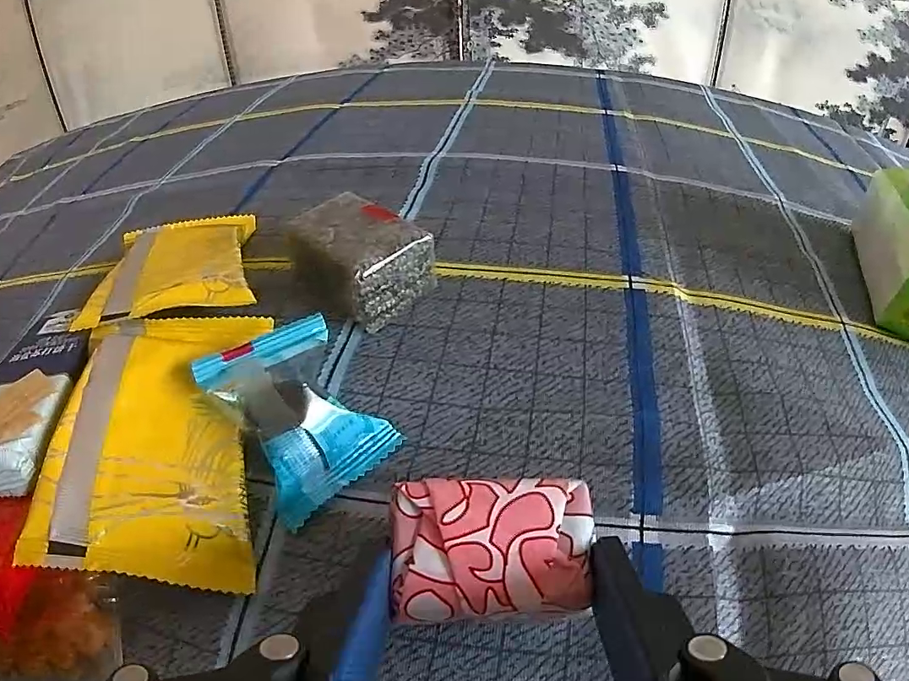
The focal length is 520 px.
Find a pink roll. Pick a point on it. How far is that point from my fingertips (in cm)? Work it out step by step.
Where the fingertips would meet: pixel (495, 554), depth: about 12.9 cm
Pink roll: pixel (480, 548), depth: about 10.6 cm
Ahead = object depth - fingertip depth = 10.6 - 12.9 = -2.3 cm
Right of the fingertips: about -0.3 cm
Down from the fingertips: about -0.8 cm
Straight-line distance = sqrt(ahead^2 + right^2 + down^2) = sqrt((-2.3)^2 + (-0.3)^2 + (-0.8)^2) = 2.5 cm
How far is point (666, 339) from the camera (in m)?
0.182
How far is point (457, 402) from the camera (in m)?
0.165
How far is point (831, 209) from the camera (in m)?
0.261
